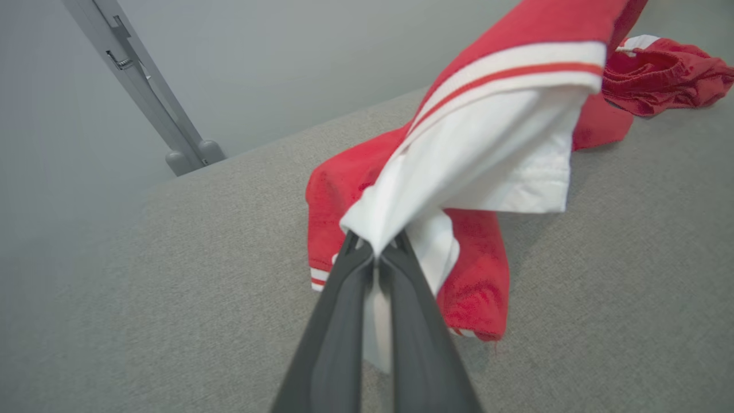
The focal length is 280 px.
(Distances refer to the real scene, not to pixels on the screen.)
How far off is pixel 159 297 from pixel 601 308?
32.8 centimetres

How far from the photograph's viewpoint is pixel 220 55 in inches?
19.92

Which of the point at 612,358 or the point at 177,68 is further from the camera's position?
the point at 177,68

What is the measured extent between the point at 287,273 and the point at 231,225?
3.37 inches

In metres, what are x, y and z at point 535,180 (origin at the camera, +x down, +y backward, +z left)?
(-0.006, -0.094, -0.057)

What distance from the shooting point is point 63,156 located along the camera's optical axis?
492 millimetres

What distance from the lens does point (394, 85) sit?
0.696 metres

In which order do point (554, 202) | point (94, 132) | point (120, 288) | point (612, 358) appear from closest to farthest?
point (554, 202), point (612, 358), point (120, 288), point (94, 132)

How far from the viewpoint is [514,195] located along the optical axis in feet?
0.322

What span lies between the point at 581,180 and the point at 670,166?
0.099 meters

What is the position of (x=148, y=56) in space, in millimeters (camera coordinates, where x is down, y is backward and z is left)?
(-242, -462, 372)

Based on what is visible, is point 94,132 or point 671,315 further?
point 94,132

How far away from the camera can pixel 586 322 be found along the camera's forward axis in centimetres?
18.0

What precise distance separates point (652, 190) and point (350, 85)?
56.3cm

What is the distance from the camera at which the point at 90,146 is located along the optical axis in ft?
1.646

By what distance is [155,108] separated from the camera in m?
0.513

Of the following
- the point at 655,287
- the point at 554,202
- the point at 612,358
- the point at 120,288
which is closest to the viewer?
the point at 554,202

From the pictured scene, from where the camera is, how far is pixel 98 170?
0.534 meters

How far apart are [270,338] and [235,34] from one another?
1.713 ft

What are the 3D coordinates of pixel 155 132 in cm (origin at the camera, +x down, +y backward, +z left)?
(-12.8, -53.8, 41.2)

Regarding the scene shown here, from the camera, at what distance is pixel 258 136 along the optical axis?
642 millimetres

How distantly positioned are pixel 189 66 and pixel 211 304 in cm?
47.5

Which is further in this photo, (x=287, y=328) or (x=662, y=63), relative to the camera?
(x=662, y=63)
